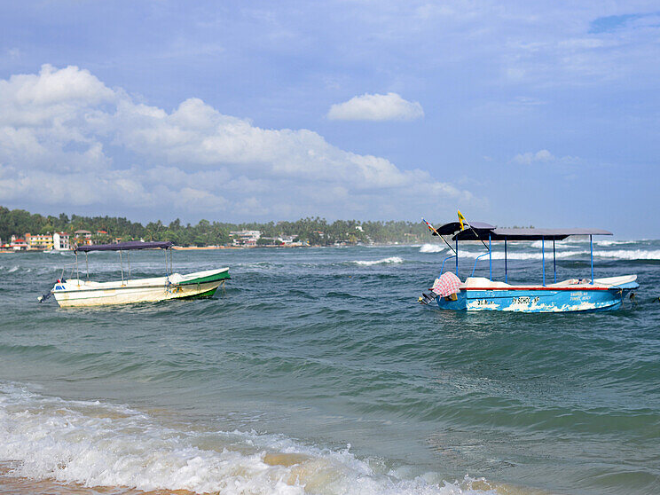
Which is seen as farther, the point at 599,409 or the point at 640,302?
the point at 640,302

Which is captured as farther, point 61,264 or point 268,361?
point 61,264

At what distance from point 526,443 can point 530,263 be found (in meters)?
41.8

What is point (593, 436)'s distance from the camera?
23.9ft

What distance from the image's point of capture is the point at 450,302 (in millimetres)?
19138

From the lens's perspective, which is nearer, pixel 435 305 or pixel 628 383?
pixel 628 383

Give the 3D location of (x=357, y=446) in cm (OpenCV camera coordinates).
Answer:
(34, 235, 707)

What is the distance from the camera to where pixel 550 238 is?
19.2m

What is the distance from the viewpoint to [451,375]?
10.9 metres

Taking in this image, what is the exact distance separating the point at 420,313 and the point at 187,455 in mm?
13563

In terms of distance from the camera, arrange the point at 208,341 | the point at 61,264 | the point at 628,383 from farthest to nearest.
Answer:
the point at 61,264 > the point at 208,341 > the point at 628,383

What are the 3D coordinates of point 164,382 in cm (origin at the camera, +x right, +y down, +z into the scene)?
(-300, 245, 1090)

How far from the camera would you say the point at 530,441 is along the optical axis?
7.23m

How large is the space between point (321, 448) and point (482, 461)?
181 cm

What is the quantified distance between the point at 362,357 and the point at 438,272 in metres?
27.6

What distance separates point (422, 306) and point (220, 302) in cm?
872

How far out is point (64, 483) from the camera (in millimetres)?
6205

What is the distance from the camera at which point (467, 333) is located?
15.1m

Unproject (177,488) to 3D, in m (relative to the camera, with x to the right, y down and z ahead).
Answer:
(-1.50, 2.38, 5.98)

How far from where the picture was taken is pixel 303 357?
12.8 meters

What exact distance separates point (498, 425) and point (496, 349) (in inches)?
213

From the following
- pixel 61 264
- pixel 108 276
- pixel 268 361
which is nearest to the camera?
pixel 268 361

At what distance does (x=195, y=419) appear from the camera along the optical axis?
831cm
